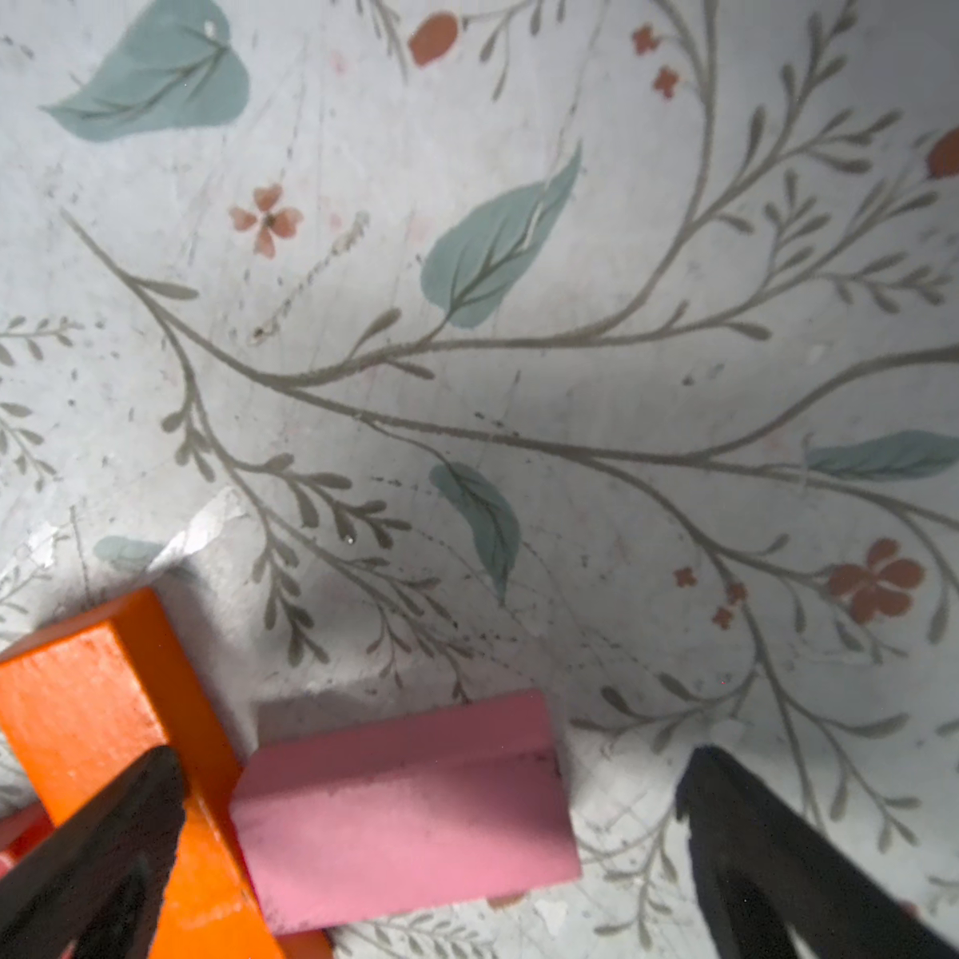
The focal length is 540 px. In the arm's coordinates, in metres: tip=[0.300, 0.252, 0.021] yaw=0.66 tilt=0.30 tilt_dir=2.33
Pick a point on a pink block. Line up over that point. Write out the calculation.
Pink block: at (402, 821)
Going straight down, the gripper lands at: (444, 777)
Gap right in the image ≈ -0.008 m
Gap up in the image ≈ -0.008 m
Image right, in the arm's axes = (cos(yaw), sin(yaw)) = (cos(0.66), sin(0.66)) = (0.790, 0.613)
Image up, in the arm's axes = (-sin(yaw), cos(yaw)) = (-0.613, 0.790)
Move = gap right * image right + gap up * image up = -0.008 * (0.790, 0.613) + (-0.008) * (-0.613, 0.790) = (-0.001, -0.011) m
New position = tip + move = (0.300, 0.252) + (-0.001, -0.011) = (0.299, 0.241) m
Distance to move = sqrt((-0.001)^2 + (-0.011)^2) = 0.011 m
Lined up before the move (within 0.02 m)? 0.011 < 0.02, so yes
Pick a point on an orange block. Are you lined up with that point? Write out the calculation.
Orange block: at (104, 690)
Going straight down, the gripper lands at: (444, 777)
Gap right in the image ≈ -0.060 m
Gap up in the image ≈ 0.015 m
Image right, in the arm's axes = (cos(yaw), sin(yaw)) = (cos(0.66), sin(0.66)) = (0.790, 0.613)
Image up, in the arm's axes = (-sin(yaw), cos(yaw)) = (-0.613, 0.790)
Move = gap right * image right + gap up * image up = -0.060 * (0.790, 0.613) + 0.015 * (-0.613, 0.790) = (-0.057, -0.025) m
New position = tip + move = (0.300, 0.252) + (-0.057, -0.025) = (0.243, 0.227) m
Distance to move = sqrt((-0.057)^2 + (-0.025)^2) = 0.062 m
Lined up (within 0.02 m)? 0.062 >= 0.02, so no
